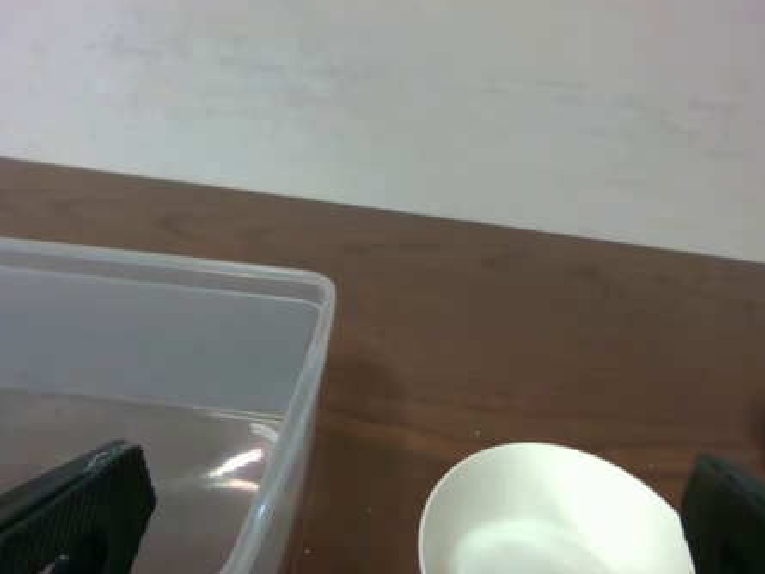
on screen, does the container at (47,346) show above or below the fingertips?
Above
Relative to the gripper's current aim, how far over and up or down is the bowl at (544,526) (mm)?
Right: 68mm, then down: 154mm
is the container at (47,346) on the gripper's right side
No
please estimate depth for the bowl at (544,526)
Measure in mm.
280mm
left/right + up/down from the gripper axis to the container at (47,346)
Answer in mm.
Left: 208mm, then down: 90mm
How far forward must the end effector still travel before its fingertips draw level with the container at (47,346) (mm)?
201mm
